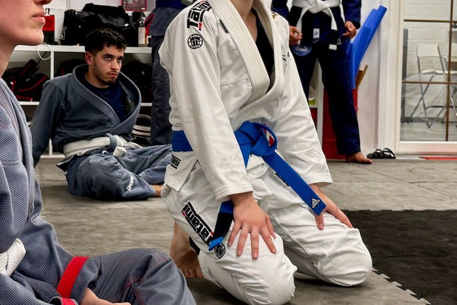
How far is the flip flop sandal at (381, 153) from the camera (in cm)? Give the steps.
Edge pixels: (367, 156), (395, 156)
Real size ≈ 23.5 cm
Size in the image = 395 - 367 = 28 px
Focal length ≈ 750 px
Distance = focal length · real size / size in the image = 750 · 23.5 / 28 = 629.5 cm
